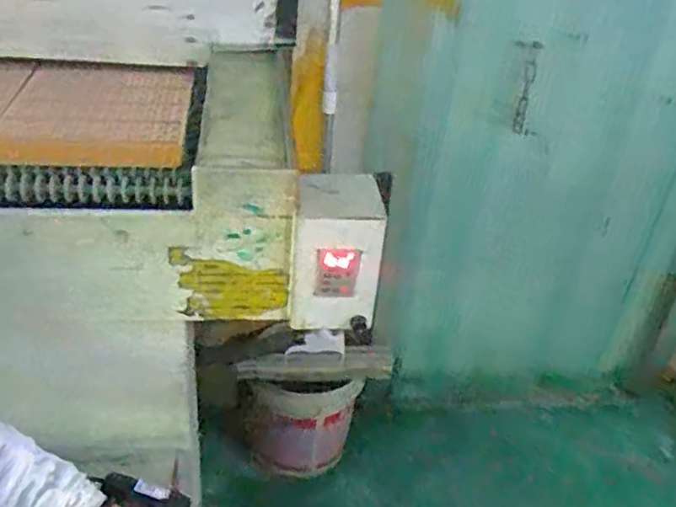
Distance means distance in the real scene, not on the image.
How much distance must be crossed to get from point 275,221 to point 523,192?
959 millimetres

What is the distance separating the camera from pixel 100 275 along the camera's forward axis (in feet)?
3.162

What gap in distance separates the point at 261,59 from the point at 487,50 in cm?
52.4

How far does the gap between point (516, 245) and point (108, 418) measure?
1164 mm

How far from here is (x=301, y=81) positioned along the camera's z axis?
54.75 inches

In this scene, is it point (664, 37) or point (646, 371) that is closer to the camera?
point (664, 37)

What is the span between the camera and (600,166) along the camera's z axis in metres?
1.534

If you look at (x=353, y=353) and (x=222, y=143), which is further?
(x=353, y=353)

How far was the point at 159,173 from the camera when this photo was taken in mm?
986

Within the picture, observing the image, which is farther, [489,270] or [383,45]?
[489,270]

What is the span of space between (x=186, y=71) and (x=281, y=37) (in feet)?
0.691

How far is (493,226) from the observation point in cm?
178.6

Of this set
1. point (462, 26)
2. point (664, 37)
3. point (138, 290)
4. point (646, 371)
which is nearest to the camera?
point (138, 290)

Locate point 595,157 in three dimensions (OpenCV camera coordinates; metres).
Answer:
(0.602, -0.226, 1.517)

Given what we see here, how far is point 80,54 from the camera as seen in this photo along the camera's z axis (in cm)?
138.7

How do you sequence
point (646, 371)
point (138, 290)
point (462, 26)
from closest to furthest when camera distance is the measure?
1. point (138, 290)
2. point (462, 26)
3. point (646, 371)

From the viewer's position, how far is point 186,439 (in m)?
1.169

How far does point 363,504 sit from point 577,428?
0.637 metres

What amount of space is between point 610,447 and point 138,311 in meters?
1.387

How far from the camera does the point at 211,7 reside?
54.64 inches

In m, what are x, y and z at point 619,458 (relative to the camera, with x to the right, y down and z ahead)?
(0.757, 0.553, 1.748)

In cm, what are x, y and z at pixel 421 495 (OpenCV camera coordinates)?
(23.8, 68.8, 184.1)

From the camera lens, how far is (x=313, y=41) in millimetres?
1364
